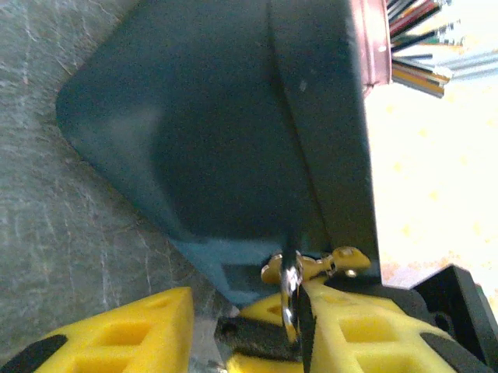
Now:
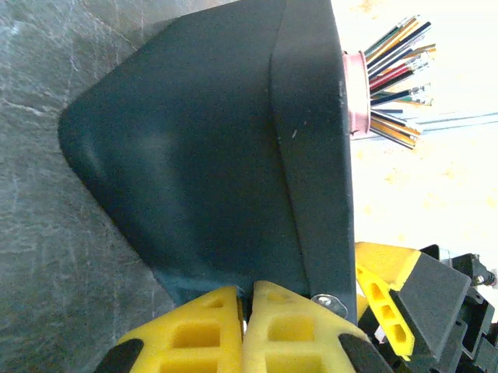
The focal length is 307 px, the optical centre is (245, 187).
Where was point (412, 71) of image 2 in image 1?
[438, 8]
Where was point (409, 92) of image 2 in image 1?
[435, 32]
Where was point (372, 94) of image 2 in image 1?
[393, 38]
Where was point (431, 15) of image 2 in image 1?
out of view
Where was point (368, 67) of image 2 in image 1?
[387, 8]
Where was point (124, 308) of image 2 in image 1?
[114, 274]
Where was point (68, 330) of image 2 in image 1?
[53, 296]
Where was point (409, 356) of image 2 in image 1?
hidden
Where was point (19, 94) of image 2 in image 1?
out of view
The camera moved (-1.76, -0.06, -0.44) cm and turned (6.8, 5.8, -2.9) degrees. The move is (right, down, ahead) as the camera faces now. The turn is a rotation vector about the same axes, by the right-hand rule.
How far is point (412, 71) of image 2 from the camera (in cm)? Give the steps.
In image 1: (438, 8)
Lens distortion: small
Corrected for the turn = (438, 8) rotated by (-6.8, -5.8, 2.9) degrees = (395, 70)
Disparity in x = 395 - 412 = -17 px
Pixels from centre = 395 - 245 = 150 px
Depth = (focal length * move right - pixels from centre * move ahead) / disparity = (307 * (-1.76) - 150 * (-0.44)) / (-17) = (-540.32 - (-66)) / (-17) = -474.32 / (-17) = 27.9 cm
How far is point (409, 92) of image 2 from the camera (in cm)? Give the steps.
In image 1: (435, 32)
Lens distortion: small
Corrected for the turn = (435, 32) rotated by (-6.8, -5.8, 2.9) degrees = (393, 90)
Disparity in x = 393 - 409 = -16 px
Pixels from centre = 393 - 245 = 148 px
Depth = (focal length * move right - pixels from centre * move ahead) / disparity = (307 * (-1.76) - 148 * (-0.44)) / (-16) = (-540.32 - (-65.12)) / (-16) = -475.2 / (-16) = 29.7 cm
